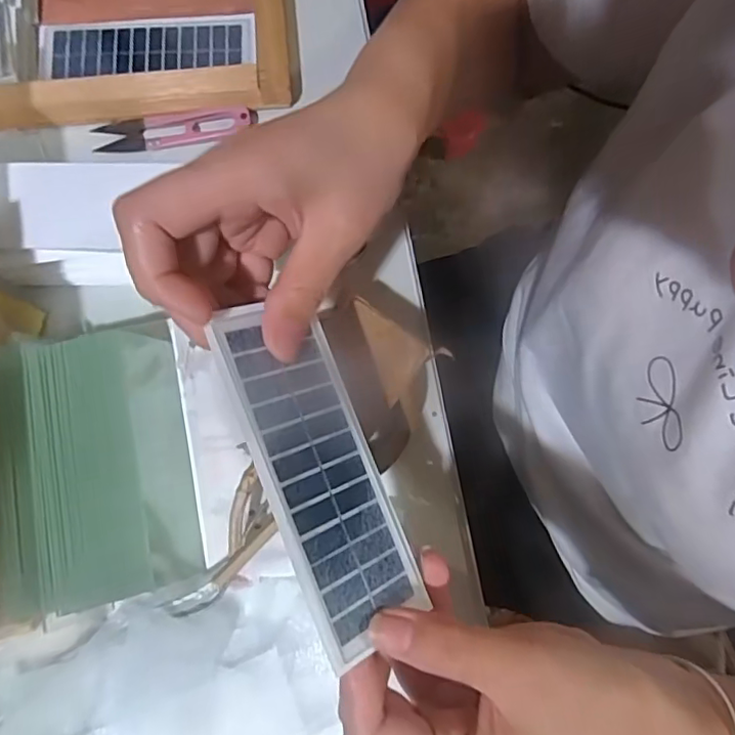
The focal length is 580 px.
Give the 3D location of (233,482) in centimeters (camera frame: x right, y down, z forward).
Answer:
(-7.6, 6.5, 32.9)

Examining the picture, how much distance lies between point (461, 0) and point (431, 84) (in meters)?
0.11

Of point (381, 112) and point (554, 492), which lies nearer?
point (381, 112)

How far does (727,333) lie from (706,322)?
0.01 m

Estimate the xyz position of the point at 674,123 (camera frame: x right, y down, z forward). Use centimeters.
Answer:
(15.9, -12.6, 30.1)

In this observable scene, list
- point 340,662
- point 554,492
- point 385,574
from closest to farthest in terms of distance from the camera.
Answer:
point 340,662
point 385,574
point 554,492

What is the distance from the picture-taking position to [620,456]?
0.34 meters

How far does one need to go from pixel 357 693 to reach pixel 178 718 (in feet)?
0.41

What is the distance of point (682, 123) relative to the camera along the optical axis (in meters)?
0.30

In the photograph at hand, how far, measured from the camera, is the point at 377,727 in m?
0.21

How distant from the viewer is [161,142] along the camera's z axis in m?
0.38

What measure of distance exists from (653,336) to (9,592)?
345mm

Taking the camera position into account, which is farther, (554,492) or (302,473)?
(554,492)

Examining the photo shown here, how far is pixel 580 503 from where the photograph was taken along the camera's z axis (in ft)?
1.39

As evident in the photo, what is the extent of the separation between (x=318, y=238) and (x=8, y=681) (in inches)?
11.15

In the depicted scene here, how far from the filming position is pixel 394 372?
0.985 feet

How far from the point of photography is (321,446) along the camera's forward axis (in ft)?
0.77

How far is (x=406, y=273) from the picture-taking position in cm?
35.5

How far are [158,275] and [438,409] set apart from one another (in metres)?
0.19

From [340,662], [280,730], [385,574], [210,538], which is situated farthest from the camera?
[210,538]

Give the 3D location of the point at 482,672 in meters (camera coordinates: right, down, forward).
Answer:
(0.042, 0.111, 0.212)

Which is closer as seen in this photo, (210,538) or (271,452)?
(271,452)

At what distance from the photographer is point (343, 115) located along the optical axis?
224mm
